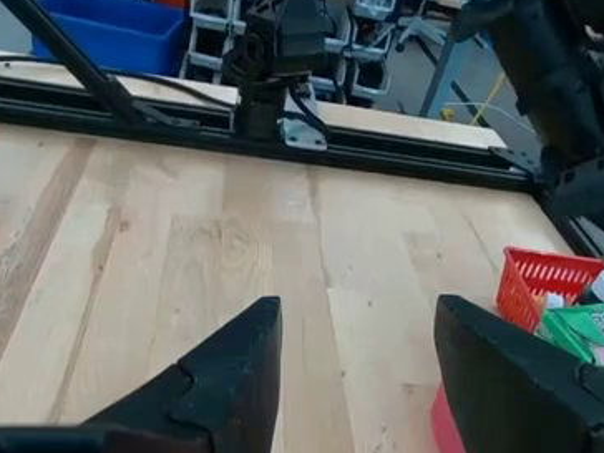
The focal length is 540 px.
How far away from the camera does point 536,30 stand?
13.88 inches

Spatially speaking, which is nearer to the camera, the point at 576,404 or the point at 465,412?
the point at 576,404

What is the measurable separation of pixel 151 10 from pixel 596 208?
2.27 m

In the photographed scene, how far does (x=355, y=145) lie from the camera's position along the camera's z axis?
2.227ft

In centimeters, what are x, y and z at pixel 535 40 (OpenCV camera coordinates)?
(15.4, -12.3, 35.5)

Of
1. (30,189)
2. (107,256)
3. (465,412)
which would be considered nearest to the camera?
(465,412)

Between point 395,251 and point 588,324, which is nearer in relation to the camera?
point 588,324

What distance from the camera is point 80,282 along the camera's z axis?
1.369 feet

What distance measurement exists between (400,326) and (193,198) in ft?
0.77

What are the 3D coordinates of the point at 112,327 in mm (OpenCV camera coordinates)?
(-138, 73, 390)

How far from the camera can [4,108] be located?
1.864 feet

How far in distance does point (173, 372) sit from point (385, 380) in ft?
1.16

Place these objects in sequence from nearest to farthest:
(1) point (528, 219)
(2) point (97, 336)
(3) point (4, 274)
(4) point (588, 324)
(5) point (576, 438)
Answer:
(5) point (576, 438) → (4) point (588, 324) → (2) point (97, 336) → (3) point (4, 274) → (1) point (528, 219)

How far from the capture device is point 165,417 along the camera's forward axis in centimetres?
6.0

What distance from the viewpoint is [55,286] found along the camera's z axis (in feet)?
1.34

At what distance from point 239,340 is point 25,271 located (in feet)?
1.28

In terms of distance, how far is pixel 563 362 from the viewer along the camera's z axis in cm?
7.5

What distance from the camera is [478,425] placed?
0.09 metres

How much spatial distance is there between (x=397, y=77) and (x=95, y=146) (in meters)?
2.88

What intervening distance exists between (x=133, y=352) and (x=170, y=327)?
34 millimetres

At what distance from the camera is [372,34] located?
211.0 cm

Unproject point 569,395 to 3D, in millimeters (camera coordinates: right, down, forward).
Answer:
(32, 21, 65)

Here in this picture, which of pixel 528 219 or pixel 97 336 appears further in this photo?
pixel 528 219
